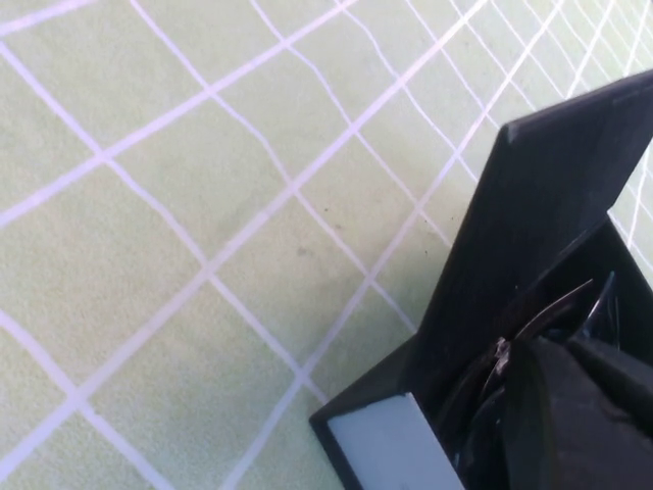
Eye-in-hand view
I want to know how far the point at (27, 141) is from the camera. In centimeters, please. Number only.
14.9
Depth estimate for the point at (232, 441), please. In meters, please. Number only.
0.149
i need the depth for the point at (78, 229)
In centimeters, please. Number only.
14.5
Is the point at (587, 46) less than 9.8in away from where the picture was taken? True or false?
false
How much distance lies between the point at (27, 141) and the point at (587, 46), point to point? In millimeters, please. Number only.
414
